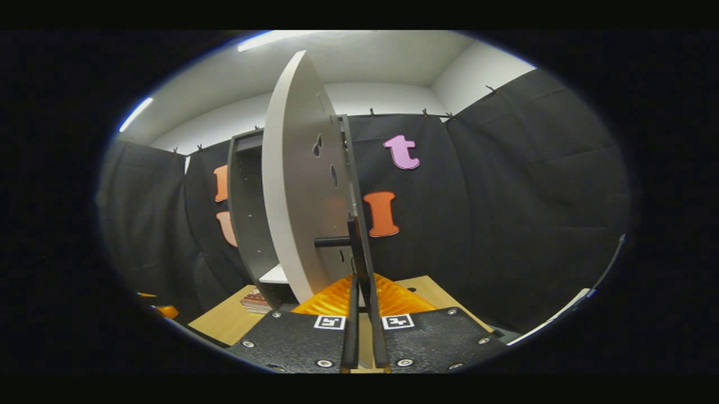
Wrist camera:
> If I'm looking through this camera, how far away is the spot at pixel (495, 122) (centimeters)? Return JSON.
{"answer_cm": 77.8}
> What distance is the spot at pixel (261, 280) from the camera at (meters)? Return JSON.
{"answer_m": 0.542}
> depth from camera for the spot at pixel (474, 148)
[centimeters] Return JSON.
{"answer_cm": 98.6}
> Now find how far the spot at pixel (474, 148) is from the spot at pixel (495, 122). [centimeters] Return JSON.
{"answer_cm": 28.1}
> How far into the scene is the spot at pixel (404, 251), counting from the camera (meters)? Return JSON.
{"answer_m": 1.071}
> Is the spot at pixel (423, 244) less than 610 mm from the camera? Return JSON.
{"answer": false}
